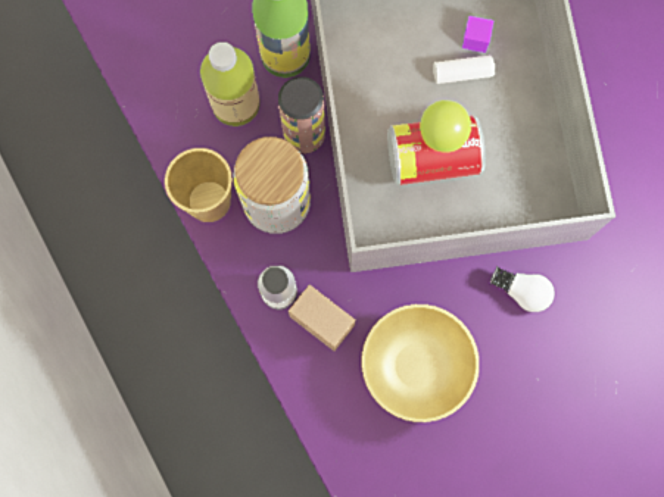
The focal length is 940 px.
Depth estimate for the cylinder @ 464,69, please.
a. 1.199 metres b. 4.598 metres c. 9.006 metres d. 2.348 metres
a
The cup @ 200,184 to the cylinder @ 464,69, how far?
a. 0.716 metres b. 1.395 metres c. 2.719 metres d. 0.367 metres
d
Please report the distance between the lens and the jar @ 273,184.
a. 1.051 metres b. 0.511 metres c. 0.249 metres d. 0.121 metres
a
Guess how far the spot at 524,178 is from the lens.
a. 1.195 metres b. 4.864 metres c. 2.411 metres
a
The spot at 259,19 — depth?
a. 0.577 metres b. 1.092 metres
b
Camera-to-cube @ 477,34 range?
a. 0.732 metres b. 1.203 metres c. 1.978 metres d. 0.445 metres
b
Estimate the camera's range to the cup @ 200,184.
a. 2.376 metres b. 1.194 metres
b
